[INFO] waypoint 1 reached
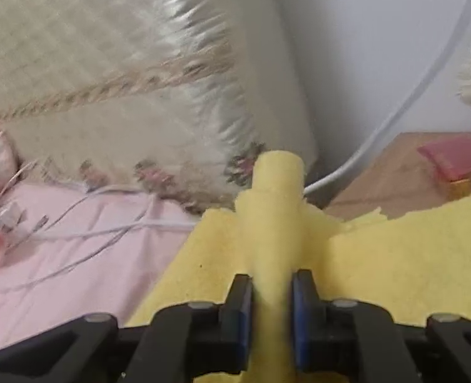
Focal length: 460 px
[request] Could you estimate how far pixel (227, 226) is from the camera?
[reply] As far as I can tell, pixel (227, 226) is 6.1 inches from the camera.
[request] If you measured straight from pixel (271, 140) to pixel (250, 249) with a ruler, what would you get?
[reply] The distance of pixel (271, 140) from pixel (250, 249) is about 13.3 inches.
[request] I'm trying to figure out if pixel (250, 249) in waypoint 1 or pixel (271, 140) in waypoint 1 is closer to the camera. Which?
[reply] Depth-wise, of pixel (250, 249) in waypoint 1 and pixel (271, 140) in waypoint 1, the nearer is pixel (250, 249) in waypoint 1.
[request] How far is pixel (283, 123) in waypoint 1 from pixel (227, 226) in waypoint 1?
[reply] The vector from pixel (283, 123) in waypoint 1 to pixel (227, 226) in waypoint 1 has a length of 13.3 inches.
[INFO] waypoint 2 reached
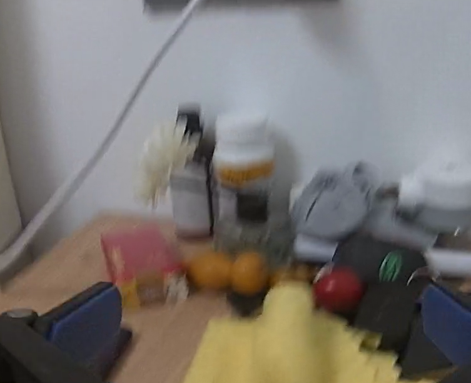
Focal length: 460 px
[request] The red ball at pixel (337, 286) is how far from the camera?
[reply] Looking through the camera, the red ball at pixel (337, 286) is about 10.5 inches away.
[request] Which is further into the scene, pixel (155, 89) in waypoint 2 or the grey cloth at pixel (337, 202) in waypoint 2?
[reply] Between pixel (155, 89) in waypoint 2 and the grey cloth at pixel (337, 202) in waypoint 2, the object deeper in the scene is pixel (155, 89) in waypoint 2.
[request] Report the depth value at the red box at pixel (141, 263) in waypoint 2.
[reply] The range from the camera to the red box at pixel (141, 263) in waypoint 2 is 12.4 inches.
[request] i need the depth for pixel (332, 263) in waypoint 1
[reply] Seen from the camera, pixel (332, 263) in waypoint 1 lies at a depth of 6.0 inches.
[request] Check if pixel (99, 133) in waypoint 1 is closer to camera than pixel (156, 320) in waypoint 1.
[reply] no
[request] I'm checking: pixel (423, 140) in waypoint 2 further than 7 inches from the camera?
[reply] yes
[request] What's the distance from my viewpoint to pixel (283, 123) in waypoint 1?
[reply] The camera is separated from pixel (283, 123) in waypoint 1 by 18.9 inches.
